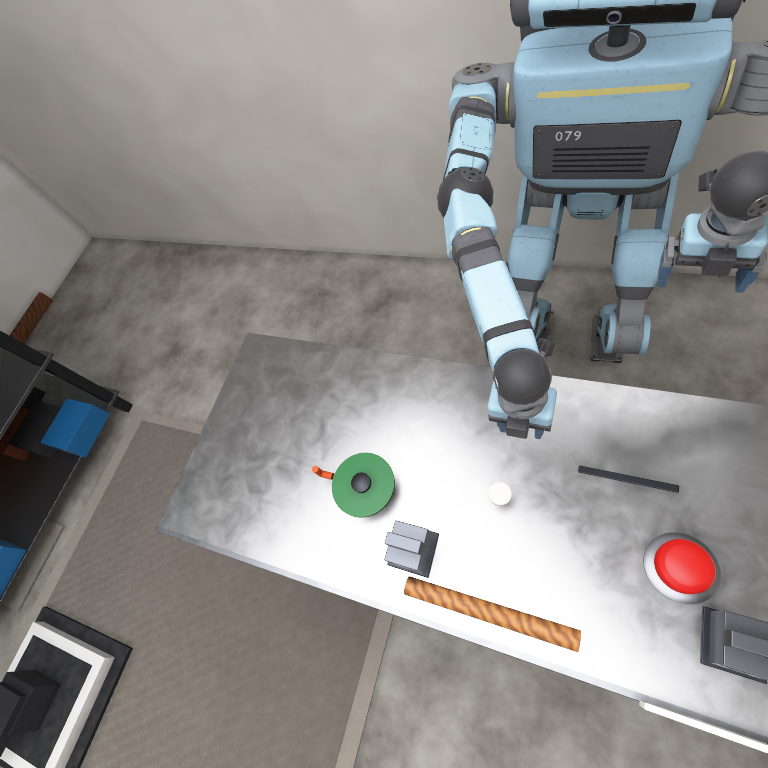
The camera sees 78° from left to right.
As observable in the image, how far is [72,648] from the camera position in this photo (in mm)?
1940

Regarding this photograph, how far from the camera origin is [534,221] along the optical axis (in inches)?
80.77

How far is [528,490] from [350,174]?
1.698 m

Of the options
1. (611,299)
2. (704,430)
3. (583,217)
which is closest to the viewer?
(704,430)

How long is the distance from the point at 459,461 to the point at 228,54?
1.750m

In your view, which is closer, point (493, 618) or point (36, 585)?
point (493, 618)

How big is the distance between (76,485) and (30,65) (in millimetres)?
1975

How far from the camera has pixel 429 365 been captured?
116.1 centimetres

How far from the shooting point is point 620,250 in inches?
54.91

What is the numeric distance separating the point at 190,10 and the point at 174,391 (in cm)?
168.1

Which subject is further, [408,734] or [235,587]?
[235,587]

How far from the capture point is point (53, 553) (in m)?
2.277

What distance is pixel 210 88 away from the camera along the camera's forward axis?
6.294 feet

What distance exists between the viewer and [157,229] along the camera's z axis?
9.926 ft

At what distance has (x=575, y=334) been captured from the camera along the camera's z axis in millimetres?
2075

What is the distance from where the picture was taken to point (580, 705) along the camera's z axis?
1503 mm

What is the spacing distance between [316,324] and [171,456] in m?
0.985

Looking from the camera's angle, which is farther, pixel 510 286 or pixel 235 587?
pixel 235 587

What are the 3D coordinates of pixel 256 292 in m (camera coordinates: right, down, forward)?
(-0.737, -0.529, 2.706)

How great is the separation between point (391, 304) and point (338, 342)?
336 mm

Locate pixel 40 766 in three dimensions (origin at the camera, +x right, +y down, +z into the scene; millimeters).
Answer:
(-1291, 1438, 1760)

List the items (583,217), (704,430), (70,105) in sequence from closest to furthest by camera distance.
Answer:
(704,430) → (583,217) → (70,105)

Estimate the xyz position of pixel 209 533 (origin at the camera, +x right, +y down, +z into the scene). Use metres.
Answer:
(-0.415, 0.356, 1.115)
